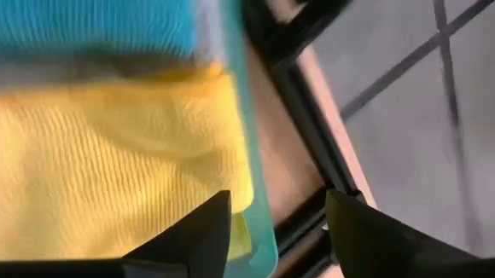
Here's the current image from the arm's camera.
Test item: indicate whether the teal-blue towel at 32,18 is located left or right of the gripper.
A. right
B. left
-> B. left
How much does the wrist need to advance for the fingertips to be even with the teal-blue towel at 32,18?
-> 0.6 centimeters
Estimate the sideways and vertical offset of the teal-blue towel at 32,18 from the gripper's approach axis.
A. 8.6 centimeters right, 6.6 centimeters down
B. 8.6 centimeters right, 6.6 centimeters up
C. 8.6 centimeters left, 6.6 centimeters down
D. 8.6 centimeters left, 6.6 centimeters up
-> D. 8.6 centimeters left, 6.6 centimeters up
